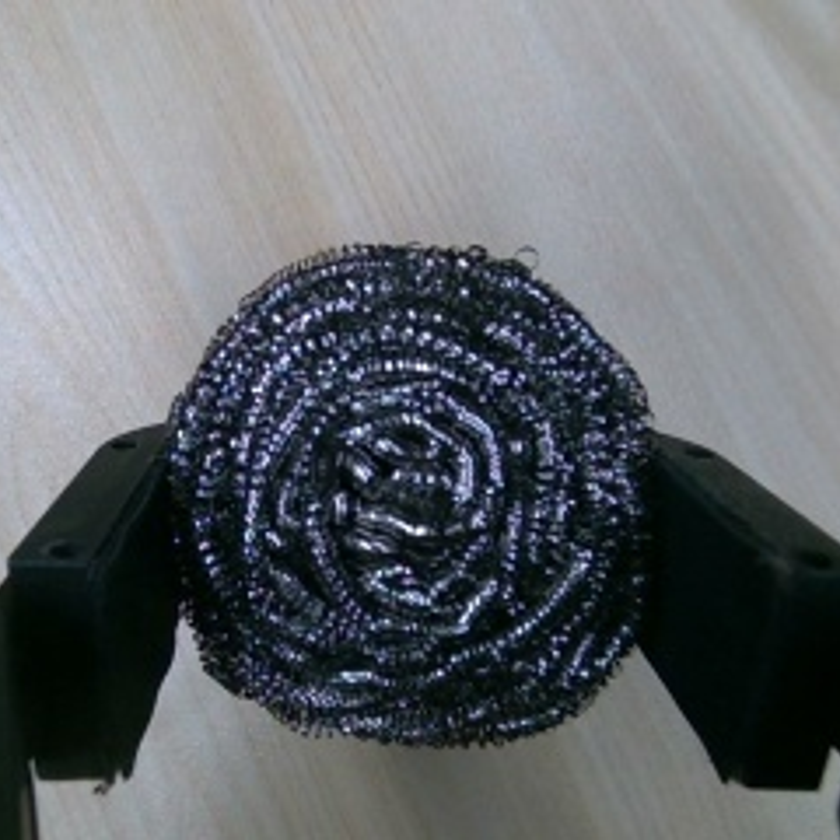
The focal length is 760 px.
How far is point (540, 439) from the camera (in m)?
0.069
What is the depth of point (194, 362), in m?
0.144
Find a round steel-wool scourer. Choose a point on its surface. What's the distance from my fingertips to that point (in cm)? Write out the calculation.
Where the fingertips would meet: pixel (384, 463), depth ≈ 11.2 cm
Round steel-wool scourer: pixel (411, 453), depth ≈ 6.9 cm
Forward = object depth - fingertip depth = 6.9 - 11.2 = -4.3 cm
Right of the fingertips ≈ -0.1 cm
Down from the fingertips ≈ -0.3 cm
Distance = √(forward² + right² + down²) = √((-4.3)² + (-0.1)² + (-0.3)²) = 4.3 cm
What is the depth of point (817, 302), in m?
0.139
